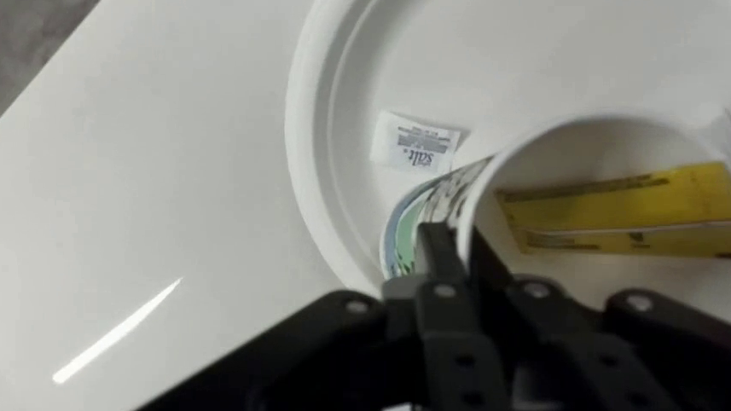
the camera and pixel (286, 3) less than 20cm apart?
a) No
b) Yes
a)
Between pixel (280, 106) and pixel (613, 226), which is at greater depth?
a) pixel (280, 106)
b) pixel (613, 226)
a)
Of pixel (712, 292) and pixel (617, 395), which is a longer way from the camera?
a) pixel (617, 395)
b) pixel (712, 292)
b)
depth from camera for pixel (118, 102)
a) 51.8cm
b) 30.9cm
b)
